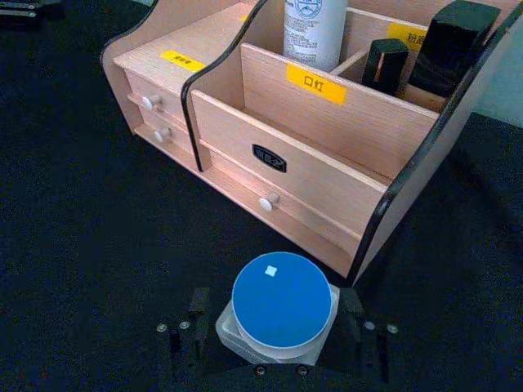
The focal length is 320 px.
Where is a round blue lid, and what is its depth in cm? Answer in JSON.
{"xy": [282, 302], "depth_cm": 16.5}
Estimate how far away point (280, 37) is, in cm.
28.9
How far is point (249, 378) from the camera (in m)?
0.10
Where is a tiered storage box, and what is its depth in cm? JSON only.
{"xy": [327, 171], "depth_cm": 19.1}
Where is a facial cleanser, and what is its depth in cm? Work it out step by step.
Position in the image: (304, 28)
Edges: (283, 33), (342, 36)
Span in pixels = √((342 − 283)² + (36 − 33)²) = 59 px
Real span ≈ 4.3 cm
Distance = focal length × real span / span in pixels = 320 × 4.3 / 59 = 23.3 cm
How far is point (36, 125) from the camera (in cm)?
37.0
